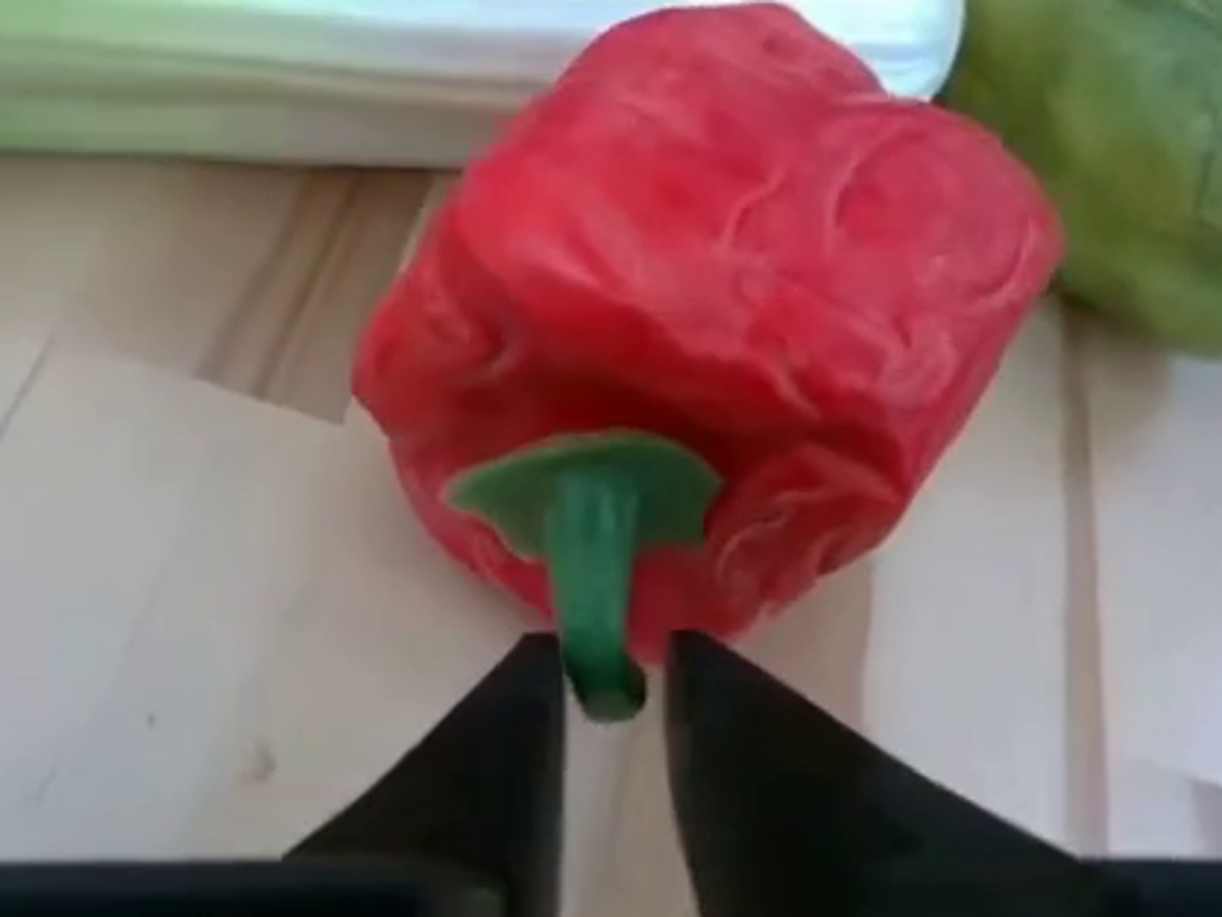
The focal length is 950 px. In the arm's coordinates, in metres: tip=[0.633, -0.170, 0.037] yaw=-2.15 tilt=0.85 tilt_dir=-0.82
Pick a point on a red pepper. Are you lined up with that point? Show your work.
Red pepper: at (713, 294)
Going straight down, the gripper lands at: (613, 674)
Offset right in the picture ≈ -0.001 m
Offset up in the picture ≈ 0.026 m
Picture right, in the arm's axes = (cos(yaw), sin(yaw)) = (cos(-2.15), sin(-2.15)) = (-0.547, -0.837)
Picture up, in the arm's axes = (-sin(yaw), cos(yaw)) = (0.837, -0.547)
Move = offset right × picture right + offset up × picture up = -0.001 × (-0.547, -0.837) + 0.026 × (0.837, -0.547) = (0.022, -0.013) m
Goal = tip + move = (0.633, -0.170) + (0.022, -0.013) = (0.655, -0.183) m
Length of the move = √(0.022² + (-0.013)²) = 0.026 m
Lined up (within 0.02 m)? 0.026 ≥ 0.02, so no
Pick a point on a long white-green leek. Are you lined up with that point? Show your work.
Long white-green leek: at (253, 65)
Going straight down, the gripper lands at: (613, 674)
Offset right in the picture ≈ -0.050 m
Offset up in the picture ≈ 0.083 m
Picture right, in the arm's axes = (cos(yaw), sin(yaw)) = (cos(-2.15), sin(-2.15)) = (-0.547, -0.837)
Picture up, in the arm's axes = (-sin(yaw), cos(yaw)) = (0.837, -0.547)
Move = offset right × picture right + offset up × picture up = -0.050 × (-0.547, -0.837) + 0.083 × (0.837, -0.547) = (0.097, -0.004) m
Goal = tip + move = (0.633, -0.170) + (0.097, -0.004) = (0.730, -0.174) m
Length of the move = √(0.097² + (-0.004)²) = 0.097 m
Lined up (within 0.02 m)? 0.097 ≥ 0.02, so no
